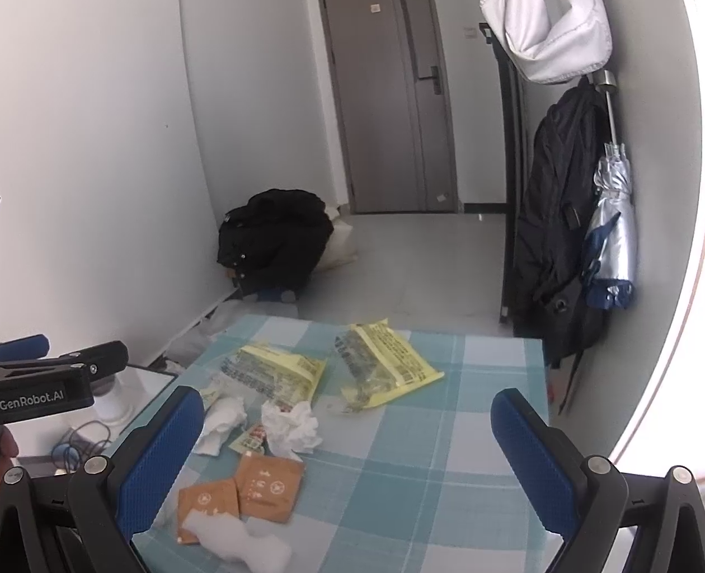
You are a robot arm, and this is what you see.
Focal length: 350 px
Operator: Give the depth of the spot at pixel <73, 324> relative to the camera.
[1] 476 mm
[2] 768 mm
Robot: 2
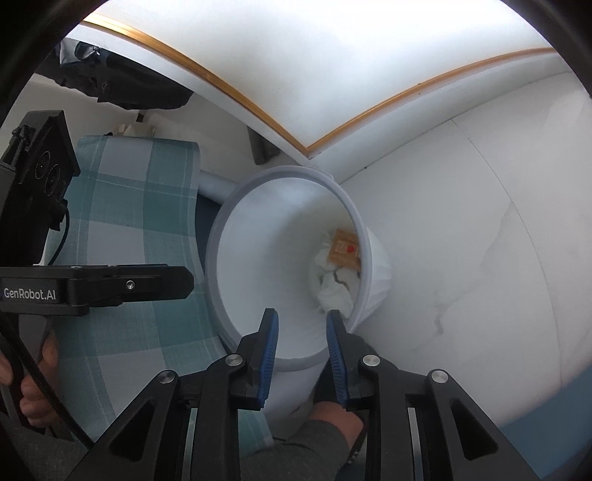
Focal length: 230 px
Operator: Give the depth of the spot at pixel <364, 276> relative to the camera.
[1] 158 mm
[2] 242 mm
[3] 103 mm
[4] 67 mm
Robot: 1
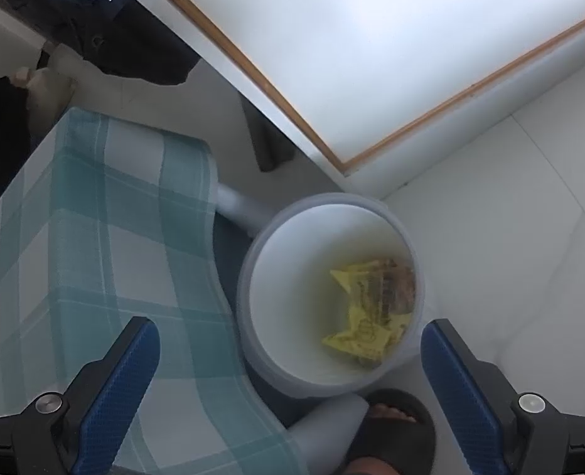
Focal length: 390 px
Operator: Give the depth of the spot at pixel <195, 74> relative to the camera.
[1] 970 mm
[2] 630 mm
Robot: 1
